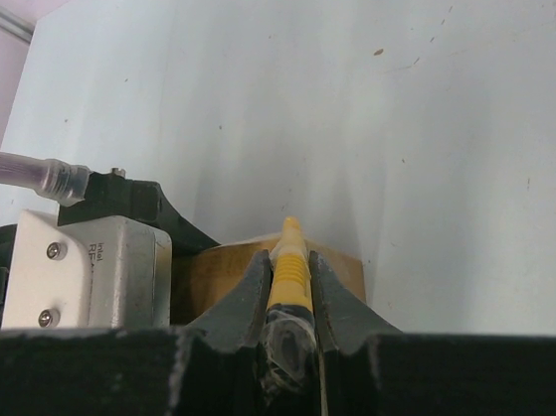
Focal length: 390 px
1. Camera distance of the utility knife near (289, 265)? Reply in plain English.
Relative to the camera, the utility knife near (289, 265) sits at a depth of 11.5 cm.
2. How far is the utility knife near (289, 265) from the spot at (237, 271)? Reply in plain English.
The 3D distance between the utility knife near (289, 265) and the spot at (237, 271) comes to 11.1 cm.
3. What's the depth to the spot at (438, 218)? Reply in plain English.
The distance between the lens and the spot at (438, 218) is 25.7 cm.
